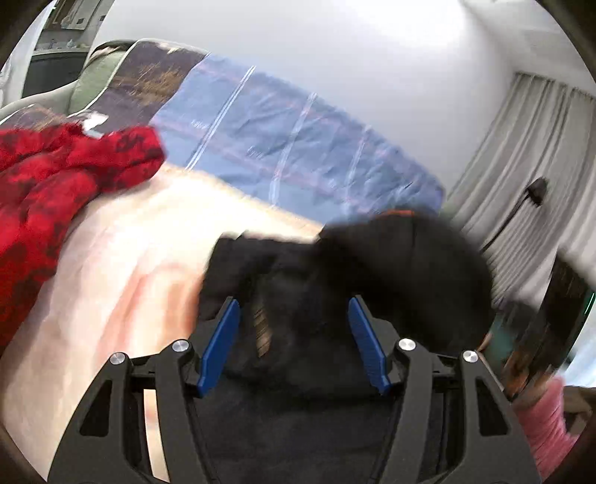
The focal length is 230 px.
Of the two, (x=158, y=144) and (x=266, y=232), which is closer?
(x=158, y=144)

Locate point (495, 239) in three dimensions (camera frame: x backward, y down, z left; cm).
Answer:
(-110.6, -2.8, -130.3)

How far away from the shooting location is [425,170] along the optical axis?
120.3 cm

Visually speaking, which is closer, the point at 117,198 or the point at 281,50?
the point at 117,198

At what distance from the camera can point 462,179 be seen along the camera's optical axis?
1.427 metres

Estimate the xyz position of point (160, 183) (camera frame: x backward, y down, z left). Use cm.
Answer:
(-48.8, -15.1, 33.8)

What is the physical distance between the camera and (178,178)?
0.547 meters

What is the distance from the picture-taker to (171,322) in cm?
22.7

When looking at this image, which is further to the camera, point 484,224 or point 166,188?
point 484,224

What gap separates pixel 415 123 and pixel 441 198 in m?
0.506

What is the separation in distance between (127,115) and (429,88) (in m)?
1.609

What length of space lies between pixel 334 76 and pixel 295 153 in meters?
0.517

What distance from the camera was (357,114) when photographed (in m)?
1.072

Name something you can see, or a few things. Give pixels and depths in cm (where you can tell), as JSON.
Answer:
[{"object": "jacket", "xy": [373, 268]}, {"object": "red blanket", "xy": [56, 179]}, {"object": "bed", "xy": [123, 268], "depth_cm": 25.7}]

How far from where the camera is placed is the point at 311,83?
953 mm

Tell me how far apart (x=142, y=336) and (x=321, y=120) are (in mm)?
1040

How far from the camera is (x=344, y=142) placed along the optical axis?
99.3 cm

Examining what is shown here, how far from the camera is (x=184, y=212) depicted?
0.458 meters
